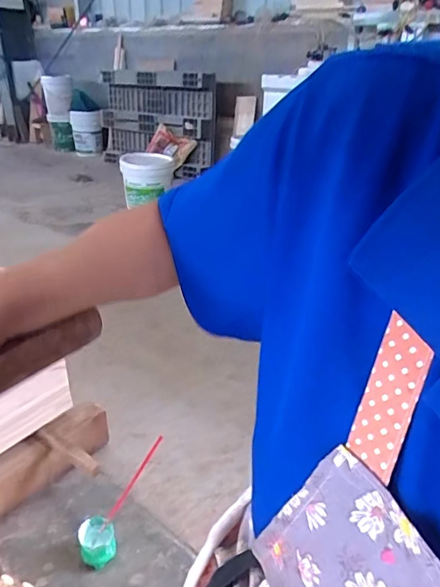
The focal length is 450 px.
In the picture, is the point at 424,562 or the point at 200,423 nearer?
the point at 424,562

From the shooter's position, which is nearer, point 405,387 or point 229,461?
point 405,387

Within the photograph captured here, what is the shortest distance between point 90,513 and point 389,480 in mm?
862

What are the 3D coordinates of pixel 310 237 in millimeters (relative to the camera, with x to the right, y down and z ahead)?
(48, -29, 235)

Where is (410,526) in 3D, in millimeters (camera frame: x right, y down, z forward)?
(80, 98, 187)

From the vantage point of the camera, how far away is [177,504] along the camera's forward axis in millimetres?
938

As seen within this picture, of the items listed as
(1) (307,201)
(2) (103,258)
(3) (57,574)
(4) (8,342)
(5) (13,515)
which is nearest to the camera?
(1) (307,201)

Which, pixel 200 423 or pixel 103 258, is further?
pixel 200 423

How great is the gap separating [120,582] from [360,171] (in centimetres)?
85.4

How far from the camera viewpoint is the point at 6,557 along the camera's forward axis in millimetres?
806

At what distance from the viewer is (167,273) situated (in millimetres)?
421

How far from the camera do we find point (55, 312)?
34.6 cm

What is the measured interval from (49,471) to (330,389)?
0.89m

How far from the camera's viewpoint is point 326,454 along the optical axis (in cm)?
22.3

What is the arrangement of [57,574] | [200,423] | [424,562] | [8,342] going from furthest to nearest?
1. [200,423]
2. [57,574]
3. [8,342]
4. [424,562]

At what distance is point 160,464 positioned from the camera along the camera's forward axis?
1039 millimetres

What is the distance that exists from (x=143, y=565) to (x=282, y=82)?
5.115ft

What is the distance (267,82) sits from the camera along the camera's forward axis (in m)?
1.63

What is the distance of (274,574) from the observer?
0.24 m

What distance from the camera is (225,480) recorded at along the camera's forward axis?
984mm

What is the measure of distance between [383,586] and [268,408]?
10.3cm

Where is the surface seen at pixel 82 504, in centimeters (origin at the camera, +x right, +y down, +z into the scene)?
(-28.1, 43.3, 91.2)

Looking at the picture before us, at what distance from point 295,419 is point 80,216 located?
2.75 metres
